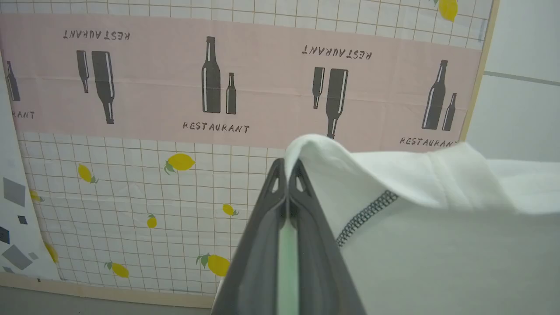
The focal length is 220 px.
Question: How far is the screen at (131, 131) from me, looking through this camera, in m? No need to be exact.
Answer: That's 0.56 m.

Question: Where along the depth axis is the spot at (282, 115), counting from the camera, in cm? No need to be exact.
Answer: About 56 cm.

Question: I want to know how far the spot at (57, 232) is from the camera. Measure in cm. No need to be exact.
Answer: About 64 cm.

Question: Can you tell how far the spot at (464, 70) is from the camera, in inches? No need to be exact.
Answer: About 21 in from the camera.

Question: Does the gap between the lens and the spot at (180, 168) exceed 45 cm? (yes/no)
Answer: Yes

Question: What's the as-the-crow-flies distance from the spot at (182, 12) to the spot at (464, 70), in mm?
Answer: Roughly 711 mm in a straight line.

